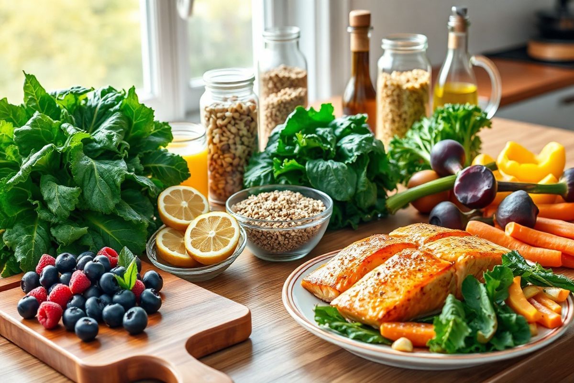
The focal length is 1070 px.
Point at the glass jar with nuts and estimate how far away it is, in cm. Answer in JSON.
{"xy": [229, 129], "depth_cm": 158.5}
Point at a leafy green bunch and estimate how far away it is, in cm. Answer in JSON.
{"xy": [327, 163], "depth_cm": 150.5}
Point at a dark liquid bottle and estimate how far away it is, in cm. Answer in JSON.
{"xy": [359, 69], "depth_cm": 174.3}
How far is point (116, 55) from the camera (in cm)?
224.0
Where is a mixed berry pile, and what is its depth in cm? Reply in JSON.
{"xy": [91, 292], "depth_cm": 124.2}
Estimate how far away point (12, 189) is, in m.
1.368
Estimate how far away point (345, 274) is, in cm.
128.1
